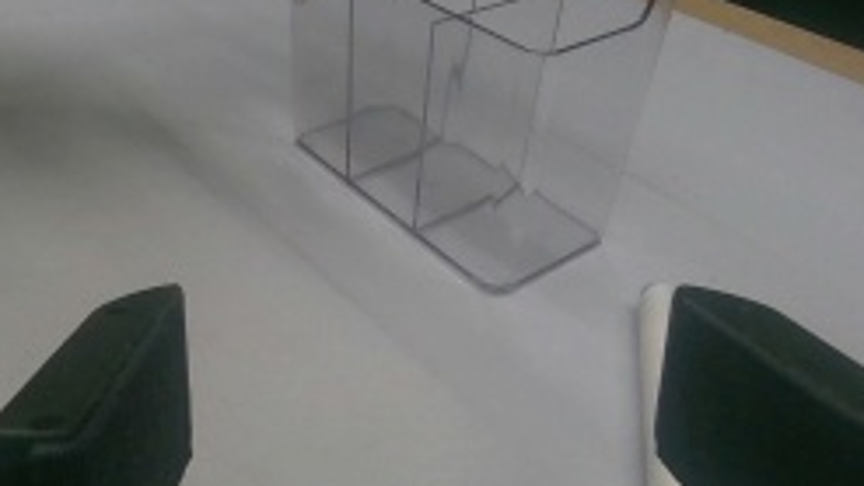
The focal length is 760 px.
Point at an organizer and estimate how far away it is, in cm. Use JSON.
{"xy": [505, 8], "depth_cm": 24.1}
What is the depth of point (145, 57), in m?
0.390
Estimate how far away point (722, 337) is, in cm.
8.3
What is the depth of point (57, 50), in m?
0.391
